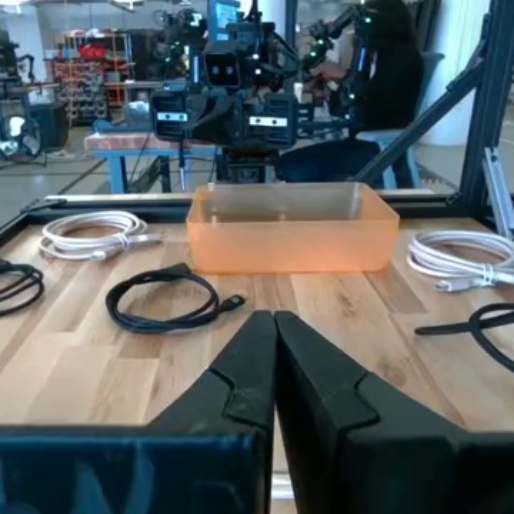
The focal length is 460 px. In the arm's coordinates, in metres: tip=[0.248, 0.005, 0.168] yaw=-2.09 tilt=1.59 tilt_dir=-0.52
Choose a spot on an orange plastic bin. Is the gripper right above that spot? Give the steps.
Orange plastic bin: pixel (264, 227)
Going straight down, the gripper lands: below the image
Error right in the image: about 0.023 m
Error up in the image: about 0.408 m
Image right, in the arm's axes = (cos(yaw), sin(yaw)) = (cos(-2.09), sin(-2.09)) = (-0.496, -0.868)
Image up, in the arm's axes = (-sin(yaw), cos(yaw)) = (0.868, -0.496)
Move = error right * image right + error up * image up = 0.023 * (-0.496, -0.868) + 0.408 * (0.868, -0.496) = (0.343, -0.222) m
New position = tip + move = (0.248, 0.005) + (0.343, -0.222) = (0.591, -0.217) m
Distance to move = sqrt(0.343^2 + (-0.222)^2) = 0.409 m
Lined up (within 0.02 m)? 0.409 >= 0.02, so no
